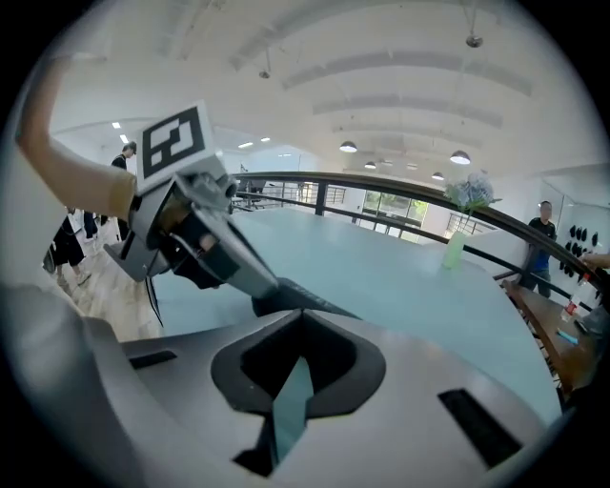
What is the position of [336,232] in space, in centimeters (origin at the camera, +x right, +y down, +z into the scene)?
(13.6, -3.1, 60.5)

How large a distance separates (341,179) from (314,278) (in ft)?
2.366

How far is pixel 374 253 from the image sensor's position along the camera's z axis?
0.437 metres

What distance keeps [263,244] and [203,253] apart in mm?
320

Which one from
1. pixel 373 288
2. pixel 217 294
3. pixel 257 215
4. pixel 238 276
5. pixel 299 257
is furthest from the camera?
pixel 257 215

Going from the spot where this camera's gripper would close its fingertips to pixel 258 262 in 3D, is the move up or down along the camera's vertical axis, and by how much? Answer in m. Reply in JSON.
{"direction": "up", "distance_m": 0.031}

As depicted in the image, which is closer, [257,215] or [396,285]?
[396,285]

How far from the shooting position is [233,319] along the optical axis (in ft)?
0.554

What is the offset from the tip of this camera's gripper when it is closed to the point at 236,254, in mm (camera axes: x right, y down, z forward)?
(-47, -41, 1)

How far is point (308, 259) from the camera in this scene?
36.0 centimetres

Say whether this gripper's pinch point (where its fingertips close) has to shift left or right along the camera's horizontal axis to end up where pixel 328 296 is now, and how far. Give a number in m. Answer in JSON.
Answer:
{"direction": "right", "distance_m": 0.048}

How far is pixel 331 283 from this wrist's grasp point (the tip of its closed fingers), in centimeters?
18.5

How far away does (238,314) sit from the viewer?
0.590 feet

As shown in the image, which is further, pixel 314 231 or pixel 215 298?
pixel 314 231

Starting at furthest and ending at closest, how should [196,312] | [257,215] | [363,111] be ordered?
[363,111]
[257,215]
[196,312]

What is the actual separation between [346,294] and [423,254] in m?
0.432

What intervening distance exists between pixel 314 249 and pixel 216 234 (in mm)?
336

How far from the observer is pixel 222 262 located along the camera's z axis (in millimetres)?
103

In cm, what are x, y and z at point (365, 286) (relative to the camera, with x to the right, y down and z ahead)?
(12.5, 9.7, 27.6)

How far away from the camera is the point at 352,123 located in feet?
12.971

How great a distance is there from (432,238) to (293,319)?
33.47 inches

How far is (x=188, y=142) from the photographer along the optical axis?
0.074 metres

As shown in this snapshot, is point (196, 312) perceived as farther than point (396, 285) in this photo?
No

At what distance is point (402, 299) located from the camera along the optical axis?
0.788ft

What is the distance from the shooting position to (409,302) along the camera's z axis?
0.231 m

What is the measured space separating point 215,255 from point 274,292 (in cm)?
6.3

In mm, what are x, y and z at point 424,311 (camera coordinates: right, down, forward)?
(224, 135, 207)
